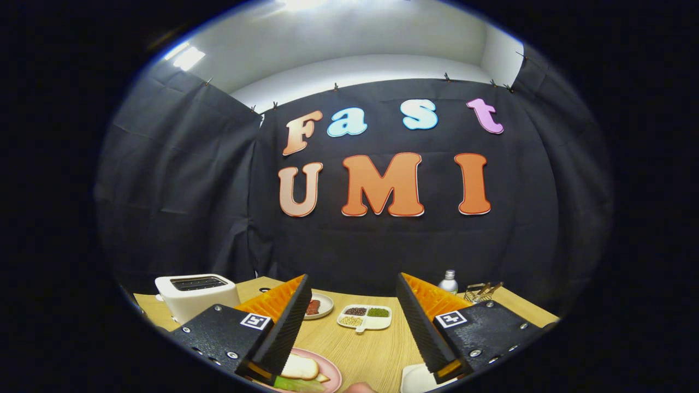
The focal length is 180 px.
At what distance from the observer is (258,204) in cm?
109.6

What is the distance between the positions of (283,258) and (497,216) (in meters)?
1.202

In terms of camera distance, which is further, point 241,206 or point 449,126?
point 241,206

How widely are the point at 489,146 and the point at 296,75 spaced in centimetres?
184.4

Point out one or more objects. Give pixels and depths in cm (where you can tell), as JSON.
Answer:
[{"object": "white tray", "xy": [418, 379]}, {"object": "small wire rack", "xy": [481, 292]}, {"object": "leafy greens", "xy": [297, 385]}, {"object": "white divided dish", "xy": [364, 317], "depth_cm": 43.7}, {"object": "small round plate", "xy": [322, 307], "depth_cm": 51.5}, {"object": "white toaster", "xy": [194, 295]}]

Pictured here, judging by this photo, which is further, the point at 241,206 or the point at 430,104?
the point at 241,206

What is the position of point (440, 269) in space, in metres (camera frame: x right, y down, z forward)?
(0.378, 0.334, 0.682)

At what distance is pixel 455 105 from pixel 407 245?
3.008ft

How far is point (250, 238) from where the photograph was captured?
1.060 m

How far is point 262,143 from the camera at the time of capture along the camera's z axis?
1.184m

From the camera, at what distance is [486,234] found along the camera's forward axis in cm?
63.1

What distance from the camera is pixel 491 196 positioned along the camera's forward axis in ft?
2.119

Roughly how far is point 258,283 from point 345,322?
1.599 feet

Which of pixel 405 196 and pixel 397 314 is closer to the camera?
pixel 397 314

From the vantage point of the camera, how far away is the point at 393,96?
2.904 ft

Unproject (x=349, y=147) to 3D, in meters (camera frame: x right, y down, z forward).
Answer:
(-0.032, -0.352, 0.926)

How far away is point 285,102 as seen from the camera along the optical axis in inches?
49.33

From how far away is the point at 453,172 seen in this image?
720 mm
